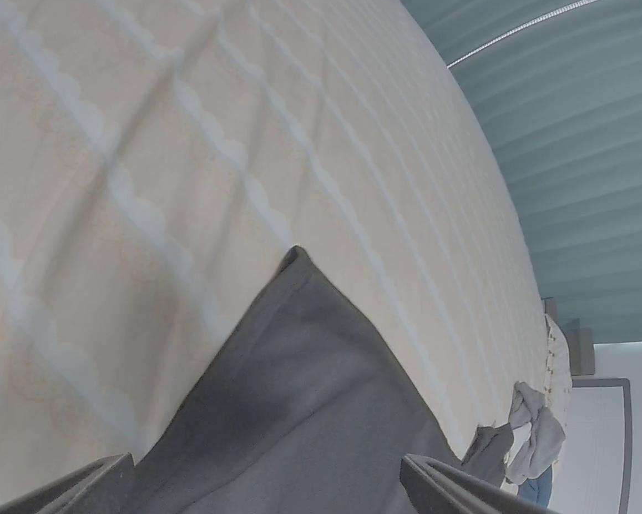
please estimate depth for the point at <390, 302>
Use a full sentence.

The distance from the camera to the point at <390, 302> comes out to 10.8 inches.

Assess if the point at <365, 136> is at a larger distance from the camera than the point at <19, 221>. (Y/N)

Y

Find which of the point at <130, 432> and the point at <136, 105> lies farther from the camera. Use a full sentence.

Of the point at <130, 432> and the point at <136, 105>, the more remote from the camera is the point at <136, 105>.

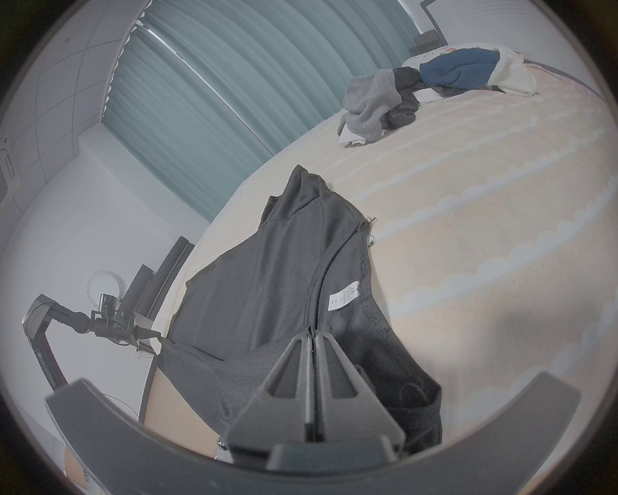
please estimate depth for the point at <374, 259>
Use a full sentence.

The distance from the camera to the point at <374, 259> comes out to 5.8 inches.

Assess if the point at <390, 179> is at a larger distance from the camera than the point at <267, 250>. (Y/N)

N

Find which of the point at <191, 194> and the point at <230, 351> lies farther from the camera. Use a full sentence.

Of the point at <191, 194> and the point at <230, 351>, the more remote from the camera is the point at <191, 194>.

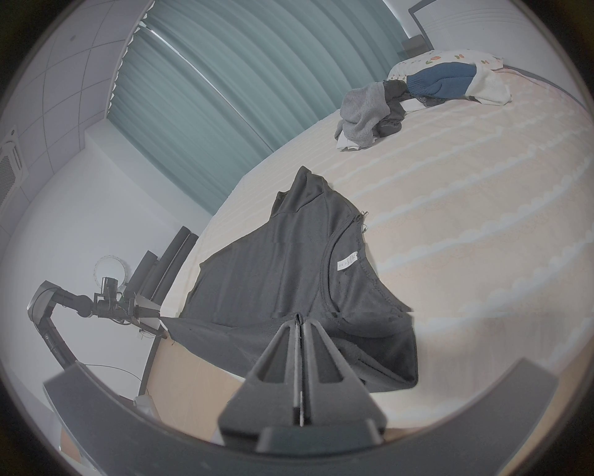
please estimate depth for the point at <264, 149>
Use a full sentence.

The distance from the camera to the point at <264, 149> comes out to 62.7 inches.

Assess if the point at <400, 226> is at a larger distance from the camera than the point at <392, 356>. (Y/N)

Y

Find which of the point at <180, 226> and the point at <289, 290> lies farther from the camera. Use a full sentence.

Of the point at <180, 226> and the point at <289, 290>, the more remote from the camera is the point at <180, 226>.

